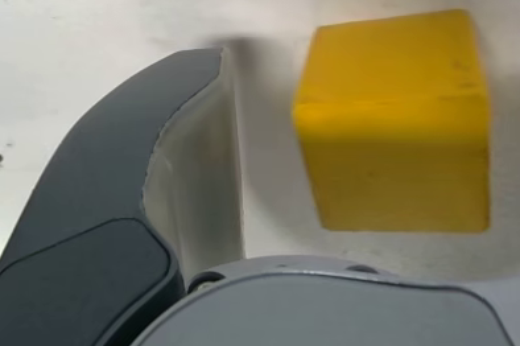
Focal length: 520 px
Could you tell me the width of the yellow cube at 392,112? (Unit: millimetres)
Somewhere near 40 mm.

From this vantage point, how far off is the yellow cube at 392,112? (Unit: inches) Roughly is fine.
The depth is 4 in.

